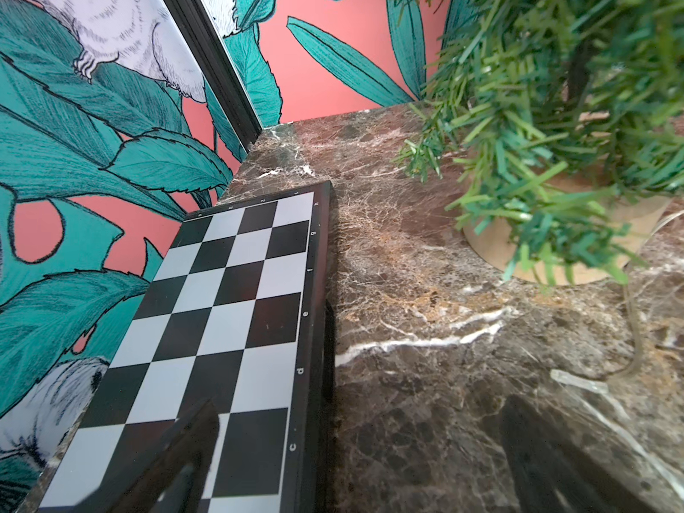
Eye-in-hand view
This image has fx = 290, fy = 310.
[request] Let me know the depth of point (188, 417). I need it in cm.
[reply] Around 8.6 cm.
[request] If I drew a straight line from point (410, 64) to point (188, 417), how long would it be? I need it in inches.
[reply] Around 16.2 in.
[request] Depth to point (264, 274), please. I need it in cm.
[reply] Around 20.3 cm.
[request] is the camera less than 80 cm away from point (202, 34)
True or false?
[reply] True.
